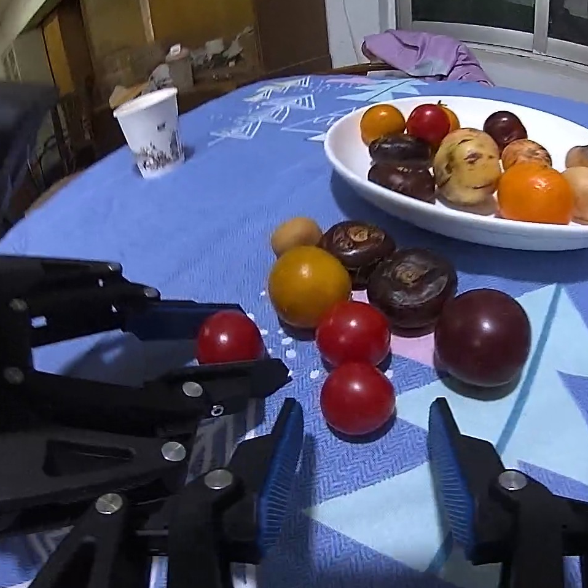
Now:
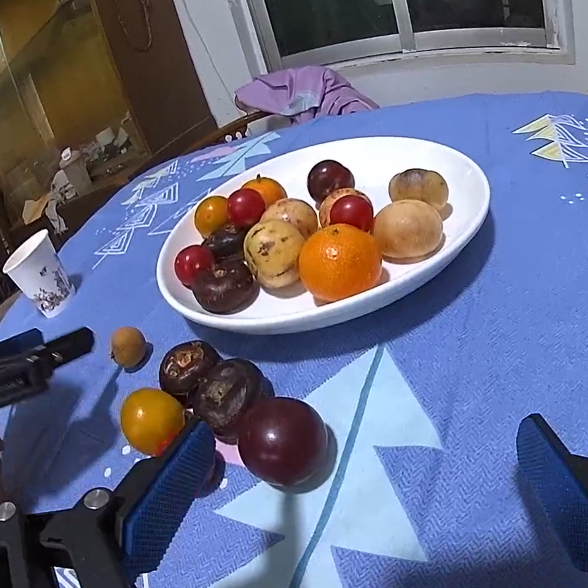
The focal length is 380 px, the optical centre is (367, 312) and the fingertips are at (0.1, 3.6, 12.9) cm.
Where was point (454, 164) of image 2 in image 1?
out of view
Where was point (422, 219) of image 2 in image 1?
out of view
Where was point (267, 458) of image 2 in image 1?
[480, 346]
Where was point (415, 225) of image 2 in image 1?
out of view
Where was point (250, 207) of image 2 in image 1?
[438, 123]
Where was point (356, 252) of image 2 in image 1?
[563, 190]
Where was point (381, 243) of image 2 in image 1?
[567, 197]
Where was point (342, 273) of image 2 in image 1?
[551, 203]
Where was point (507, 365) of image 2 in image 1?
out of view
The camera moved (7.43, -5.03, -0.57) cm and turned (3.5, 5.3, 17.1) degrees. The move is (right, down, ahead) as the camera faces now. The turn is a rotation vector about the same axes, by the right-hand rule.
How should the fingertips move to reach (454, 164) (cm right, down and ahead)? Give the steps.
Same point in image 1: out of view, so can't triangulate
Depth by eye ≈ 28.9 cm
Right of the camera ≈ 7.1 cm
Down from the camera ≈ -12.2 cm
Offset = (right, down, depth) - fingertips = (7.1, -12.2, 28.9) - (0.1, 3.6, 12.9) = (7.0, -15.8, 16.0) cm
Is that point where the fingertips would close? no
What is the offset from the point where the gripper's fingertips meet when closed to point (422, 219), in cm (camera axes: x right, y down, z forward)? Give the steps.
Same point in image 1: out of view, so can't triangulate
Depth by eye ≈ 22.5 cm
Right of the camera ≈ 3.3 cm
Down from the camera ≈ -5.7 cm
Offset = (right, down, depth) - fingertips = (3.3, -5.7, 22.5) - (0.1, 3.6, 12.9) = (3.2, -9.3, 9.6) cm
Is that point where the fingertips would close? no
